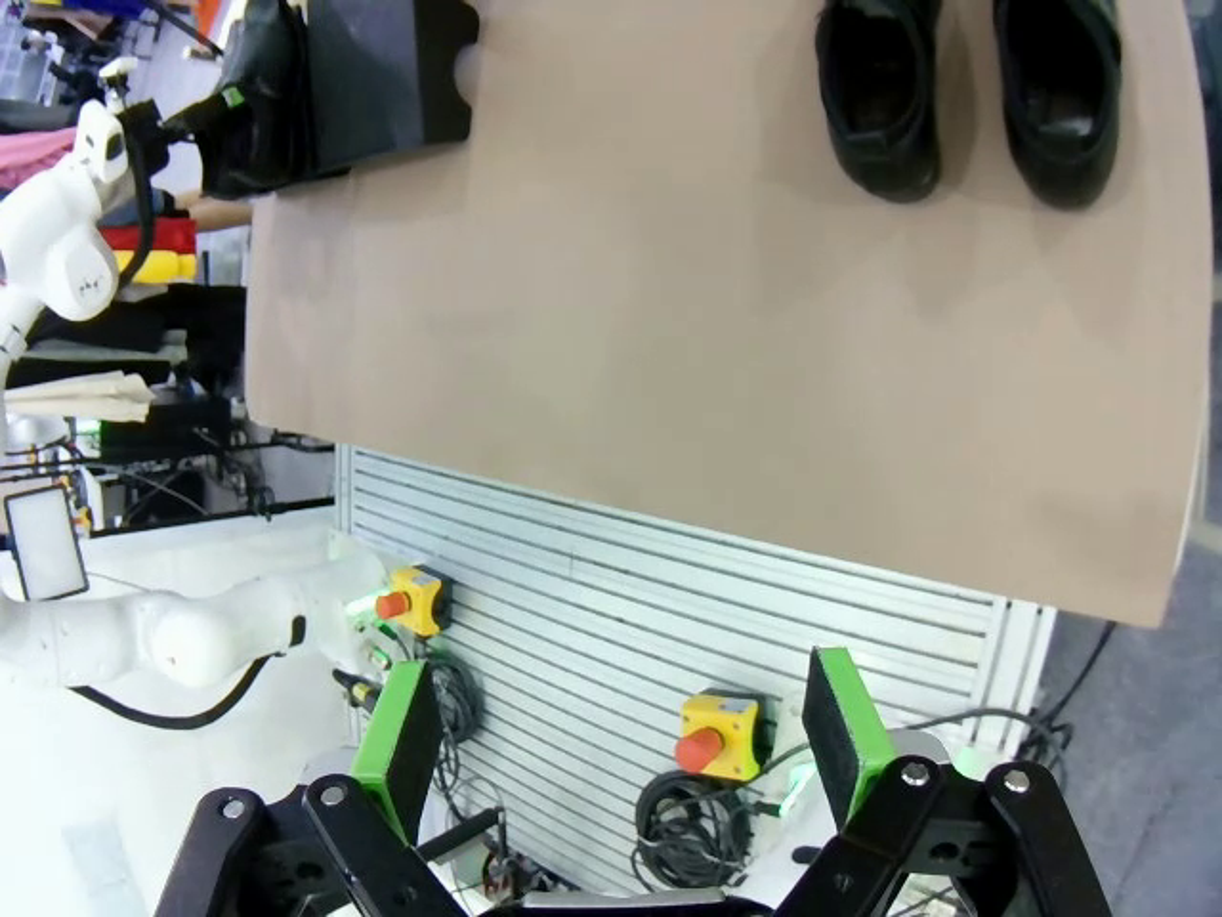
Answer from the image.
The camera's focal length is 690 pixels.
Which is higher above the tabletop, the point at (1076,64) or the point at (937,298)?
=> the point at (1076,64)
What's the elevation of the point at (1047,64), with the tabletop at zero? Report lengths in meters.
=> 0.080 m
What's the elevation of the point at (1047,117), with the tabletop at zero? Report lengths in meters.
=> 0.087 m
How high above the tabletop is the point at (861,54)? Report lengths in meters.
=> 0.055 m
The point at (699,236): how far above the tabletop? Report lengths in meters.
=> 0.000 m
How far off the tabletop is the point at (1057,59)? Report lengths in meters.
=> 0.078 m
